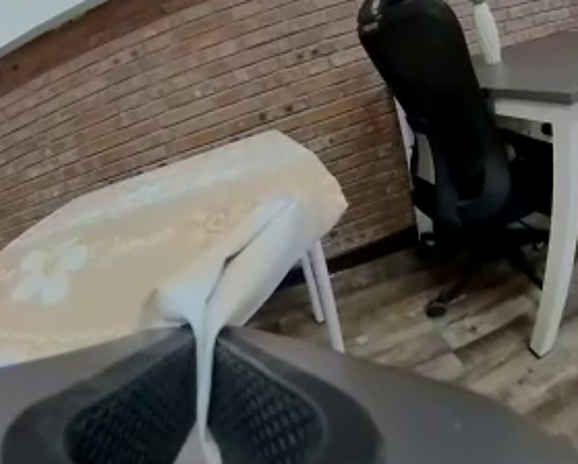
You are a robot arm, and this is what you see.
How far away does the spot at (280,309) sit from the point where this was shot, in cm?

142.8

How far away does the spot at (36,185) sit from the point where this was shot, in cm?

112.0

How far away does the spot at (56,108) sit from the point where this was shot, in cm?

100.7

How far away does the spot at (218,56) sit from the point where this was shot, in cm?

107.0

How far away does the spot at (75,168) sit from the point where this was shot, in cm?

113.0

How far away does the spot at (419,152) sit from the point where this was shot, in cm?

103.9

